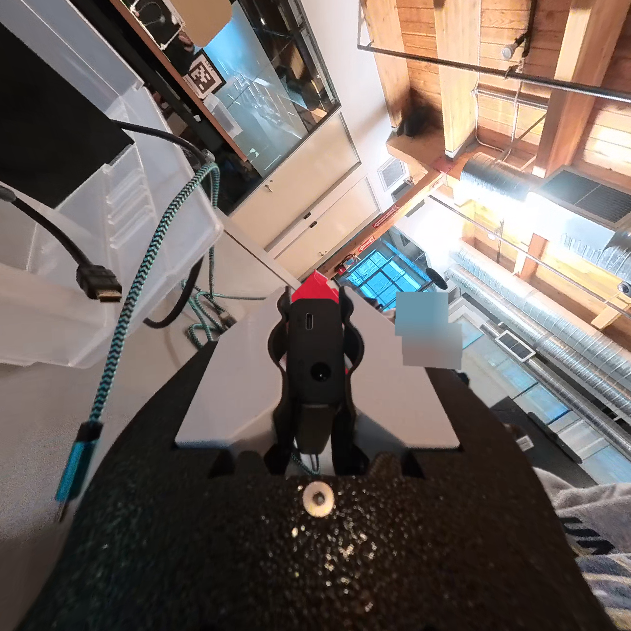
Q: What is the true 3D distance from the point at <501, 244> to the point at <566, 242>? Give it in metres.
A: 2.63 m or so.
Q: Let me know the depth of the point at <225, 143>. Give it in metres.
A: Close to 1.58 m.
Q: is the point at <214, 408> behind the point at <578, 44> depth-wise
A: no
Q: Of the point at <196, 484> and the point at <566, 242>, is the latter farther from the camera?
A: yes
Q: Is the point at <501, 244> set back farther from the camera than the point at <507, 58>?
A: yes
